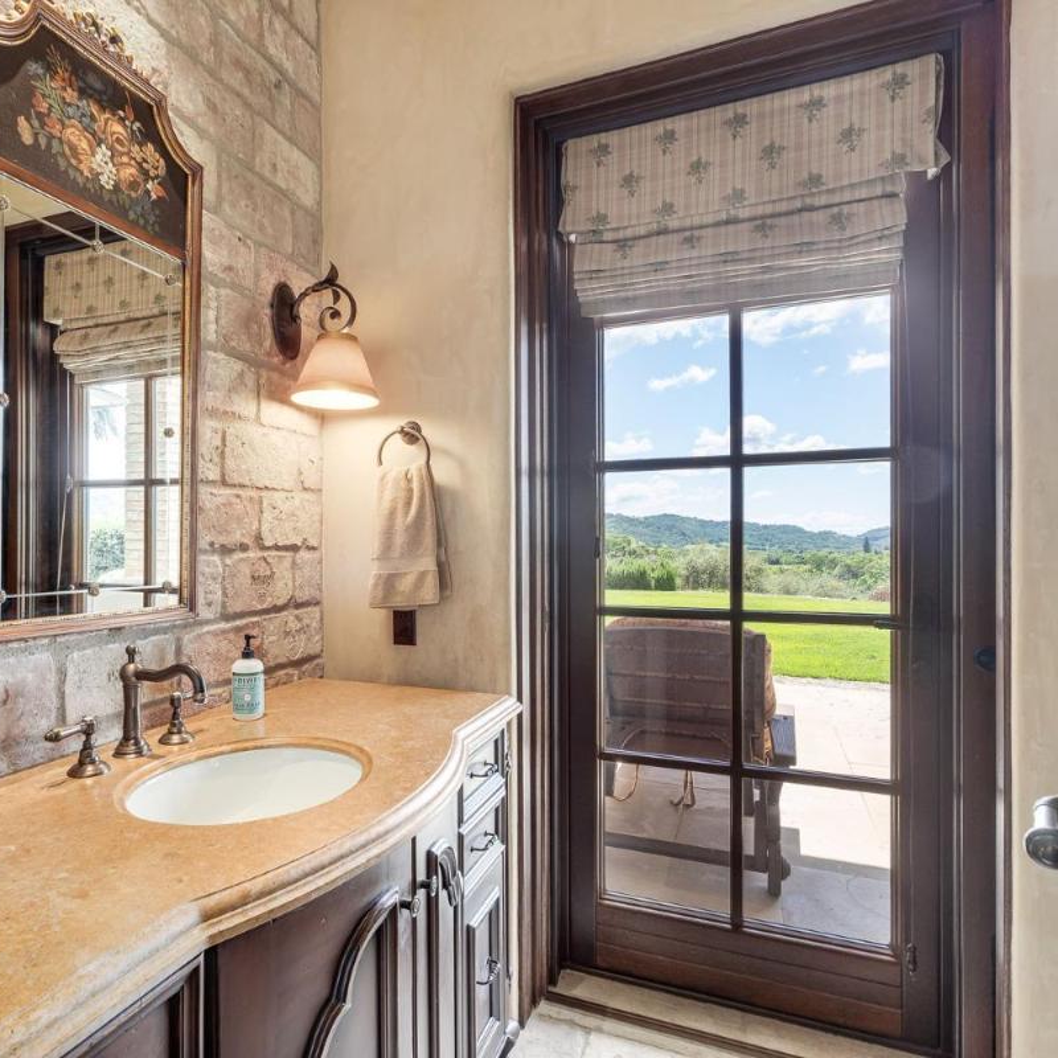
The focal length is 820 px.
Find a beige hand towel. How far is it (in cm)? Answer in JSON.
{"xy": [406, 541], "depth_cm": 184.3}
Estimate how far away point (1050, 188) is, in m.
1.46
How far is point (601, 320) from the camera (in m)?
1.97
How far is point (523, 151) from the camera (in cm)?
188.4
